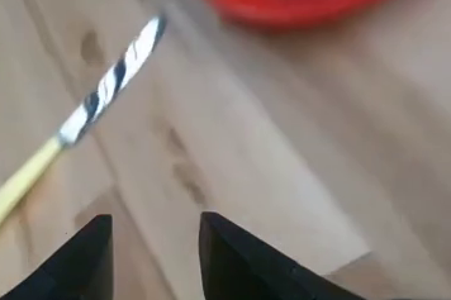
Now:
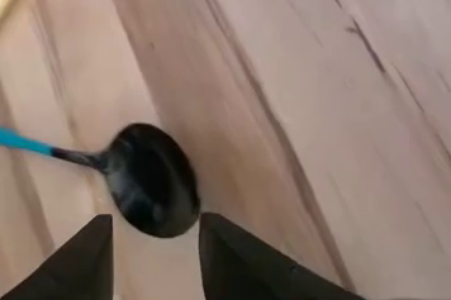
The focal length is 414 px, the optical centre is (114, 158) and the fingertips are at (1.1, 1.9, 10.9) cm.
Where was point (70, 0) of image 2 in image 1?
[44, 223]
